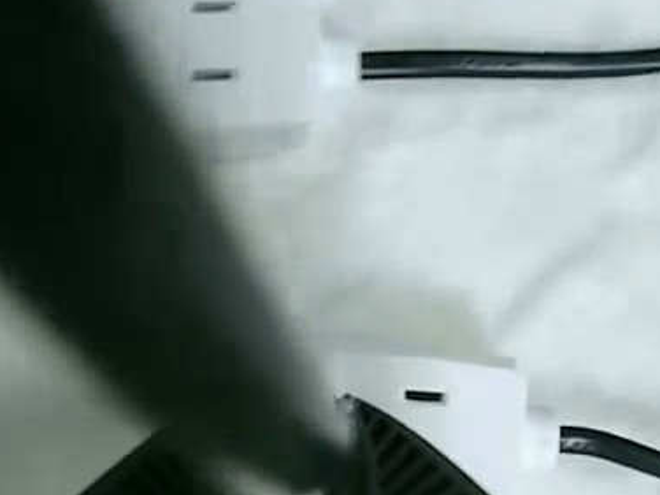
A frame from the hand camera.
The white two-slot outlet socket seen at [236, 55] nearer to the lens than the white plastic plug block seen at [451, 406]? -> No
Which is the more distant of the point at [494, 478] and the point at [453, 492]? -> The point at [494, 478] is deeper.
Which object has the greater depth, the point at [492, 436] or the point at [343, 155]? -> It's the point at [343, 155].
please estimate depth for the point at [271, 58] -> 6.2 in, roughly.
